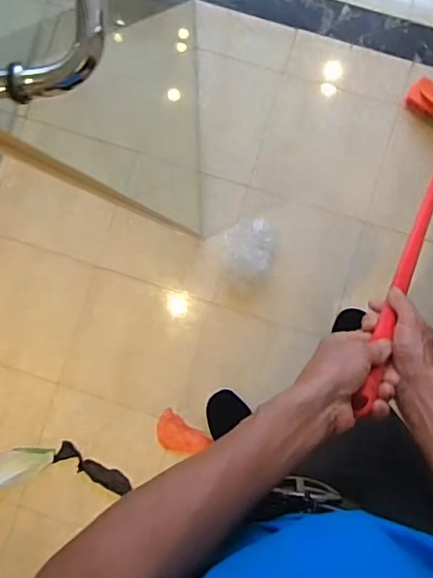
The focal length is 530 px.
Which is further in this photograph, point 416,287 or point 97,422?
point 97,422

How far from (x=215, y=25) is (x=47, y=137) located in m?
0.490

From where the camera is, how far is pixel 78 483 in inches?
50.29

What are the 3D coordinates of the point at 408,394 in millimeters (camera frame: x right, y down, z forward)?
(184, 100, 499)

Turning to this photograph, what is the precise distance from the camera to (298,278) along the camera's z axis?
1269 mm

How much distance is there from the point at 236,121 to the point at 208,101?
83 mm

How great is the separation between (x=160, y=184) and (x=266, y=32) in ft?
1.479

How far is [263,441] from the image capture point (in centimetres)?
41.5

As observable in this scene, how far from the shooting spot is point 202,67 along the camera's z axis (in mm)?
1251

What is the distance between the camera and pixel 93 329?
132.9 cm

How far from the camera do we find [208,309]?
1.269 metres

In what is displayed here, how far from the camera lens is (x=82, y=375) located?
132.1cm

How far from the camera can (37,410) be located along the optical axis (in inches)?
52.00

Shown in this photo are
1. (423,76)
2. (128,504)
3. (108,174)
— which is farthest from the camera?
(108,174)

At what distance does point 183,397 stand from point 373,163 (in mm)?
714

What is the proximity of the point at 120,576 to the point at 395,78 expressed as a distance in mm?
1191

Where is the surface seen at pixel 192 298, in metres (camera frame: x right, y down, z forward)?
(-0.054, 0.020, 1.292)

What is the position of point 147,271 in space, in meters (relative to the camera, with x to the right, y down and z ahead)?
(-0.165, -0.046, 1.315)

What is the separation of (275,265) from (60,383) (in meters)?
0.583

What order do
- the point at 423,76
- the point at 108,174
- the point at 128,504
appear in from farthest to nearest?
1. the point at 108,174
2. the point at 423,76
3. the point at 128,504

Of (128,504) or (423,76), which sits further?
(423,76)

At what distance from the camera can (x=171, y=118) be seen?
4.221 ft
